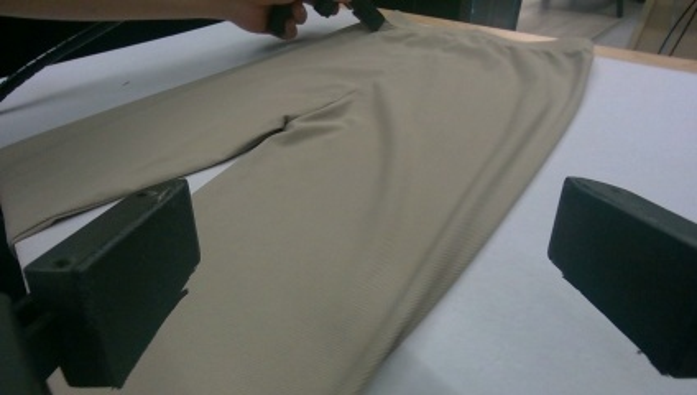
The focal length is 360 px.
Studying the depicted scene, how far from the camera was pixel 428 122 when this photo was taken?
0.939 feet

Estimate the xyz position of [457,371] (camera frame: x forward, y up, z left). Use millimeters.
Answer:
(137, -67, -42)

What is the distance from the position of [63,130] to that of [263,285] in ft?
0.941

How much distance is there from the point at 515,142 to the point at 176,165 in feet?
0.815

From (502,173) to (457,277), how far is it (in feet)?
0.301

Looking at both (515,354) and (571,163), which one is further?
(571,163)

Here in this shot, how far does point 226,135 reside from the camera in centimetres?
29.2

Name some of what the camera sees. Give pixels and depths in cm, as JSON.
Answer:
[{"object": "pant leg", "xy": [329, 247], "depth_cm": 19.2}]

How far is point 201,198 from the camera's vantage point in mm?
234

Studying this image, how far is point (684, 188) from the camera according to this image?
20.6 centimetres

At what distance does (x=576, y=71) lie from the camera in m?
0.336

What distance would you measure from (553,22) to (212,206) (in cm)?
304.7

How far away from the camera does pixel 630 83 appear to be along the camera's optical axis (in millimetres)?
317

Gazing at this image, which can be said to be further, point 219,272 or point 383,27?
point 383,27

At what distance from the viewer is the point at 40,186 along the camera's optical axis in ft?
0.856

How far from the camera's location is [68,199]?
0.245 metres

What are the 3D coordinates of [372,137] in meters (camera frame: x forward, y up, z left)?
(0.274, 0.046, -0.019)

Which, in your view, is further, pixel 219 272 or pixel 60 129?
pixel 60 129
